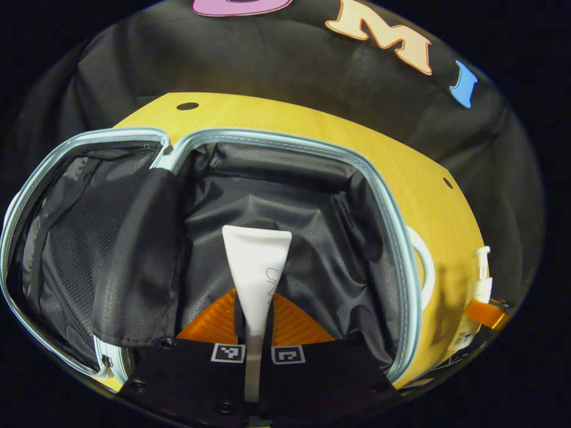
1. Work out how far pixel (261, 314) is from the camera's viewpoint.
About 0.105 m.
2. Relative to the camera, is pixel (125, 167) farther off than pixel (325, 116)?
No
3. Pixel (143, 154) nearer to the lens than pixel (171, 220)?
No
